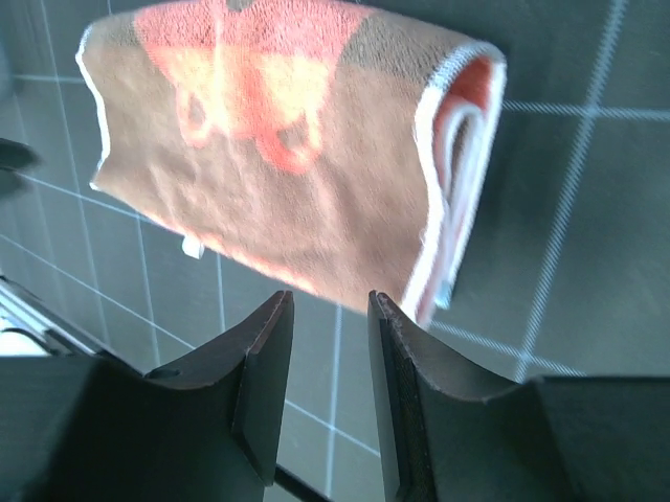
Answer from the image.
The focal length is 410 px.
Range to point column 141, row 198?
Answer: 270 millimeters
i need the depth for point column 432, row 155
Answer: 146 millimeters
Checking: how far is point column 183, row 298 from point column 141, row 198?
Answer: 108 millimeters
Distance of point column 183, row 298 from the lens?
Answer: 348 millimeters
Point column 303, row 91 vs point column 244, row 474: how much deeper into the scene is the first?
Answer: 116 millimeters
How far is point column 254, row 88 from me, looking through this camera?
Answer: 209 millimeters
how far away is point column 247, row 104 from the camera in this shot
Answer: 215 millimeters
